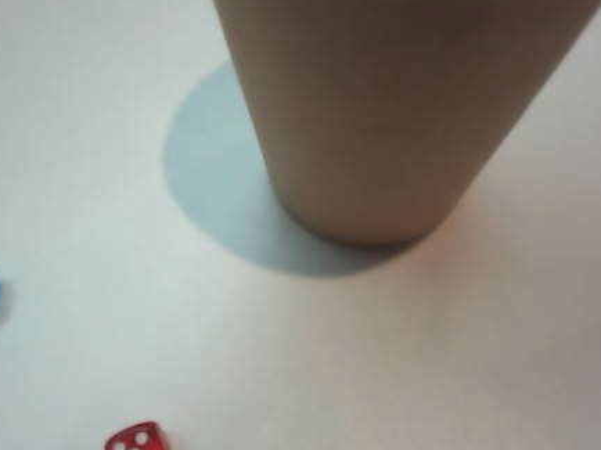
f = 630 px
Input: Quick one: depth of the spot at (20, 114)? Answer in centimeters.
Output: 18.0 cm
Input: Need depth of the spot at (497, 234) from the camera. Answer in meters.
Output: 0.162 m
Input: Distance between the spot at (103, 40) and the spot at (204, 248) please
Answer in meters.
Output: 0.079 m
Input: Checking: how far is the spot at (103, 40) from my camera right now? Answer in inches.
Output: 7.6 in
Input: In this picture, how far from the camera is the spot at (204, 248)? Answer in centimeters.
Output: 16.0 cm
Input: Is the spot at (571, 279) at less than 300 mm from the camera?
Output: yes
